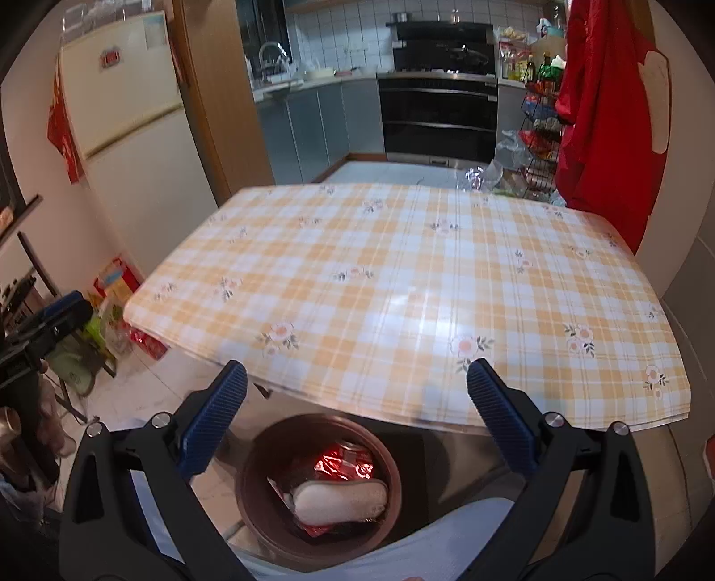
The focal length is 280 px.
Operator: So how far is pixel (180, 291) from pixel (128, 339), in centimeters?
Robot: 91.0 centimeters.
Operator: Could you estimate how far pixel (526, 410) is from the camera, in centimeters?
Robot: 7.3 centimeters.
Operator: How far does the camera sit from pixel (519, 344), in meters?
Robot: 0.334 meters.
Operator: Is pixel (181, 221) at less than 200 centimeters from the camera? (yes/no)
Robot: Yes.
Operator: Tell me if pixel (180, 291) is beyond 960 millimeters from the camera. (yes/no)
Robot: No.
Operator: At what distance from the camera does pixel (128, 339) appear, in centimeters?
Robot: 97.6 centimeters.
